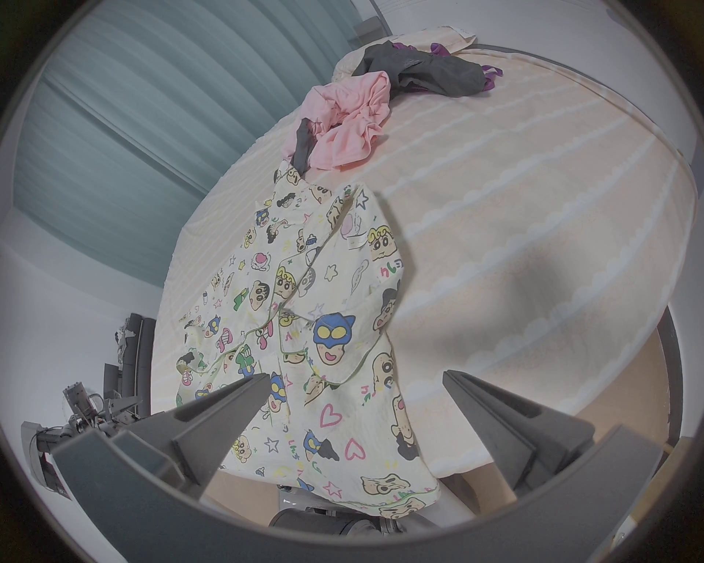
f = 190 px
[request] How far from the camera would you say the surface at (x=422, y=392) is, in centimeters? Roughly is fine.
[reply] 15cm
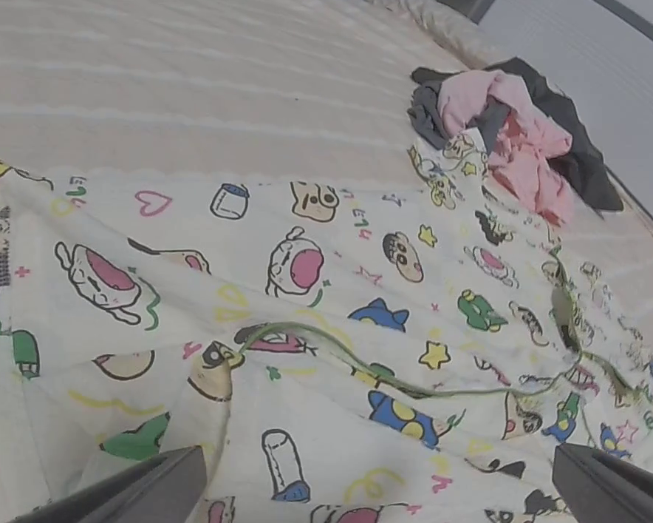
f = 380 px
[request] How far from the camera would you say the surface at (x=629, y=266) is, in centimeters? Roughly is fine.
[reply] 58cm
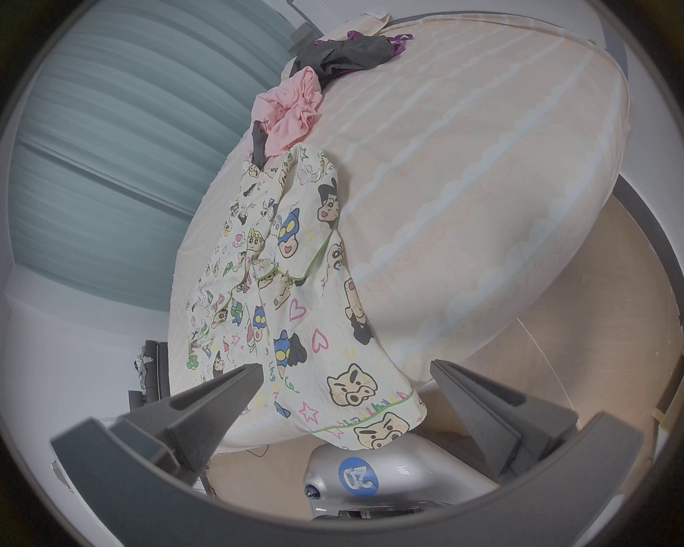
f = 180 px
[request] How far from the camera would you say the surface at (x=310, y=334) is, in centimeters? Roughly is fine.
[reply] 17cm
